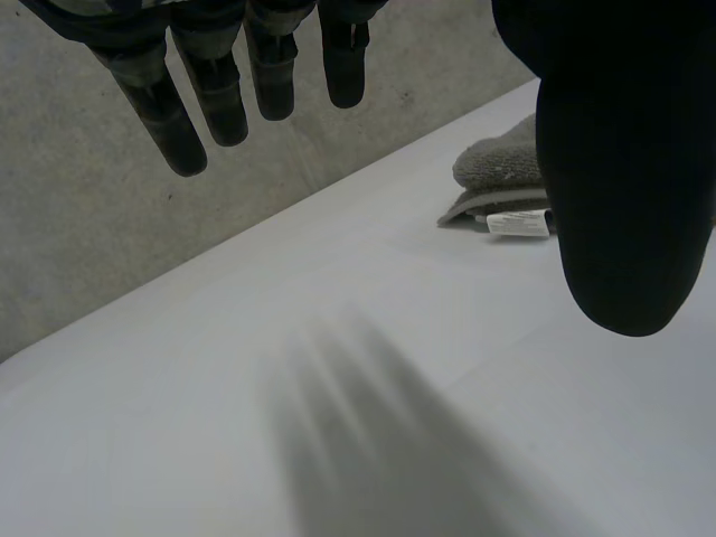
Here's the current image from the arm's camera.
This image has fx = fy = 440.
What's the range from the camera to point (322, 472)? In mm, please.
Its depth is about 227 mm.
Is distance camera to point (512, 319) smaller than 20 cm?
No
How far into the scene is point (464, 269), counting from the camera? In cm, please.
34.0 cm or so.
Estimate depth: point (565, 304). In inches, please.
About 10.3 in.
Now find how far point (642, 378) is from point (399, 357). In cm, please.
13.2 cm or so.
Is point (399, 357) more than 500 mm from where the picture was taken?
No
